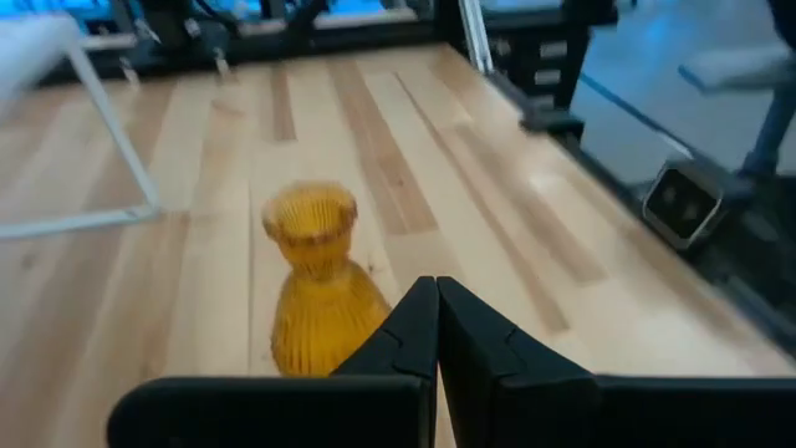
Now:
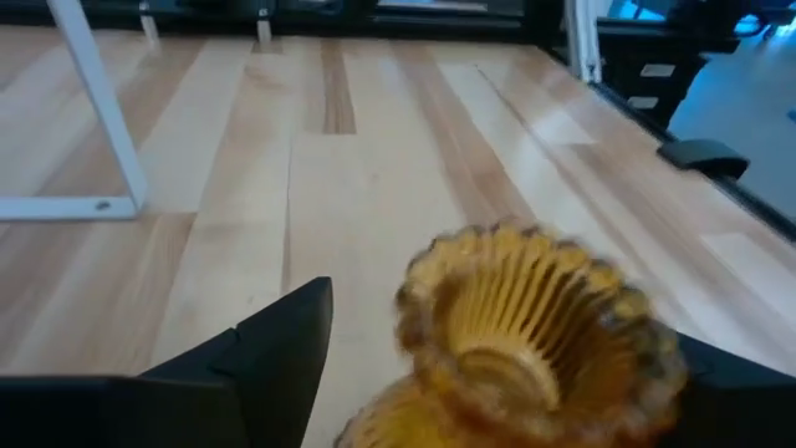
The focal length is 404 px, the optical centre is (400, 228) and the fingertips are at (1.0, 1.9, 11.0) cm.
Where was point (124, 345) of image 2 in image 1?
[157, 305]
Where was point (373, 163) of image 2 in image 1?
[309, 161]
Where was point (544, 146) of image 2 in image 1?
[434, 131]
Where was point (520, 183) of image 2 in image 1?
[412, 161]
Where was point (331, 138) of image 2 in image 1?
[279, 145]
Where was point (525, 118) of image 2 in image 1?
[424, 111]
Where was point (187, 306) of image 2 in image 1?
[193, 273]
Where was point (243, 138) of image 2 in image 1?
[216, 154]
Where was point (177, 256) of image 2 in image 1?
[182, 241]
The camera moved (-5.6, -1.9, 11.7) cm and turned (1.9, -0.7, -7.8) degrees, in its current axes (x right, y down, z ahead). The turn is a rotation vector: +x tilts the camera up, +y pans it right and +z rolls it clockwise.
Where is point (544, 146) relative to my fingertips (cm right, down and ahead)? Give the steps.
In image 1: (434, 131)
Lens distortion: small
Without the rotation = (434, 131) rotated by (-1.9, 0.7, 7.8) degrees = (451, 151)
Shift in x = 451 - 544 = -93 px
Pixels from centre = 451 - 400 = 51 px
Depth = (focal length * move right - pixels from centre * move ahead) / shift = (404 * (-5.6) - 51 * 11.7) / (-93) = (-2262.4 - 596.7) / (-93) = -2859.1 / (-93) = 30.7 cm
Right of the camera = (x - centre x) * depth / focal length = (544 - 400) * 30.7 / 404 = 10.9 cm
Down from the camera = (y - centre y) * depth / focal length = (146 - 228) * 30.7 / 404 = -6.2 cm
From the fingertips = (right, down, depth) - fingertips = (10.9, -6.2, 30.7) - (1.0, 1.9, 11.0) = (9.9, -8.1, 19.7) cm
Is that point where the fingertips would close? no
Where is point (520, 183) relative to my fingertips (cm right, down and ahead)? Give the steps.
In image 1: (412, 161)
Lens distortion: small
Without the rotation = (412, 161) rotated by (-1.9, 0.7, 7.8) degrees = (425, 177)
Shift in x = 425 - 520 = -95 px
Pixels from centre = 425 - 400 = 25 px
Depth = (focal length * move right - pixels from centre * move ahead) / shift = (404 * (-5.6) - 25 * 11.7) / (-95) = (-2262.4 - 292.5) / (-95) = -2554.9 / (-95) = 26.9 cm
Right of the camera = (x - centre x) * depth / focal length = (520 - 400) * 26.9 / 404 = 8.0 cm
Down from the camera = (y - centre y) * depth / focal length = (183 - 228) * 26.9 / 404 = -3.0 cm
From the fingertips = (right, down, depth) - fingertips = (8.0, -3.0, 26.9) - (1.0, 1.9, 11.0) = (7.0, -4.9, 15.9) cm
Is that point where the fingertips would close? no
